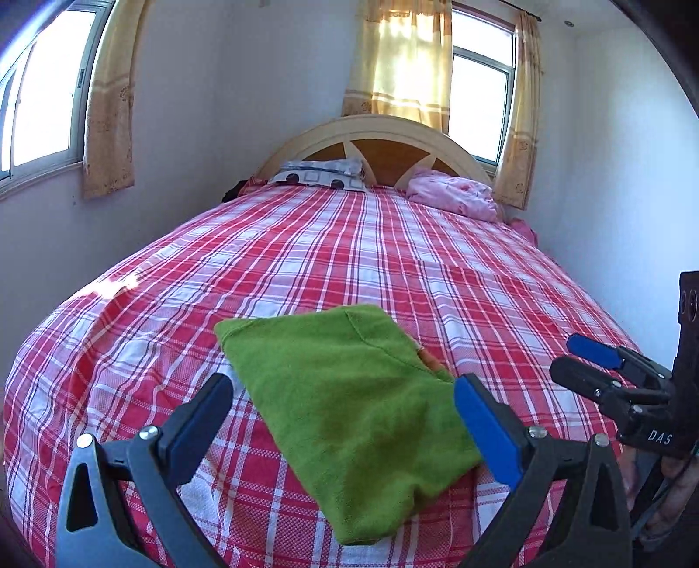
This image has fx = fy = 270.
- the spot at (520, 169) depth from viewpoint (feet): 5.0
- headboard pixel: (376, 131)
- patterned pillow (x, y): (321, 175)
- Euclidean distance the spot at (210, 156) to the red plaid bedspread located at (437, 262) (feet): 6.5
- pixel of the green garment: (350, 411)
